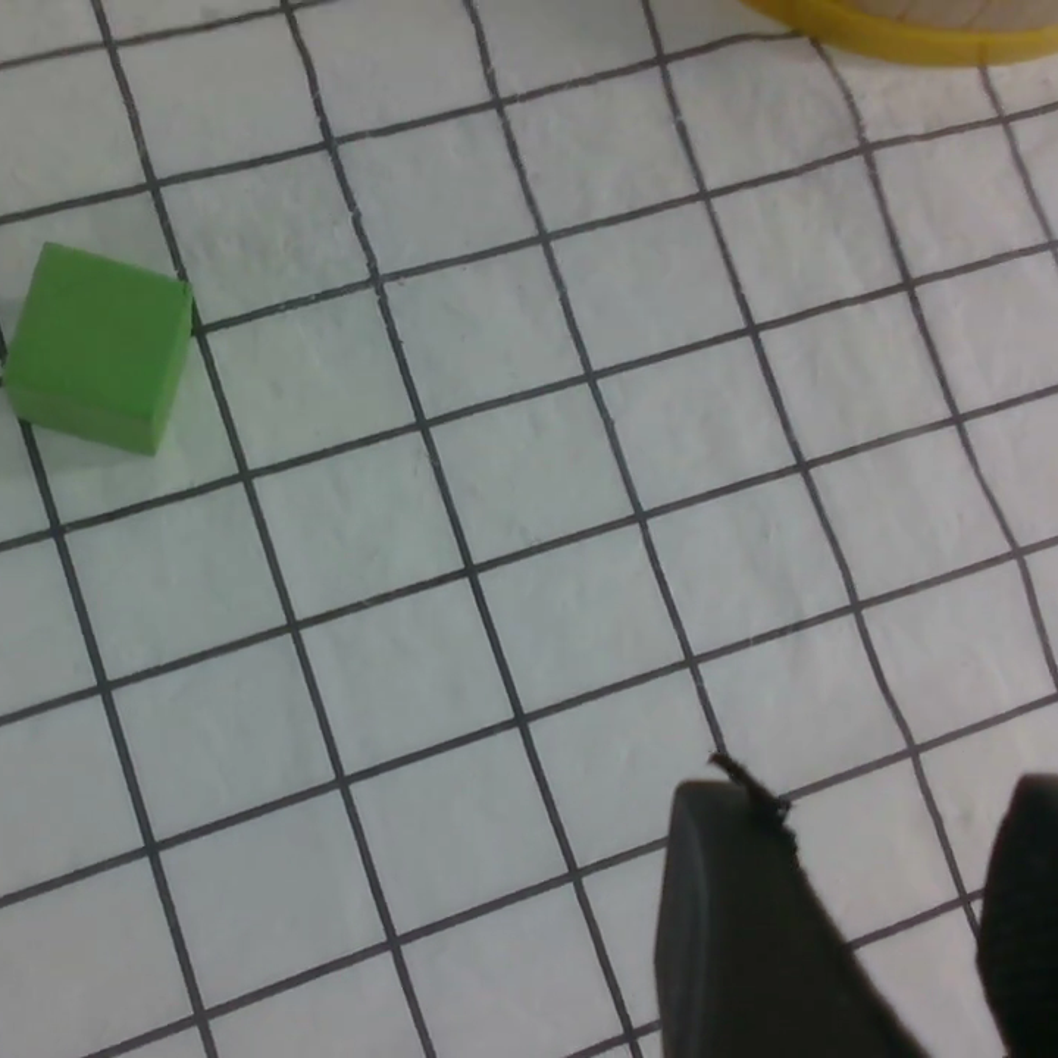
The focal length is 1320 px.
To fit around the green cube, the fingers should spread 0.039 metres.
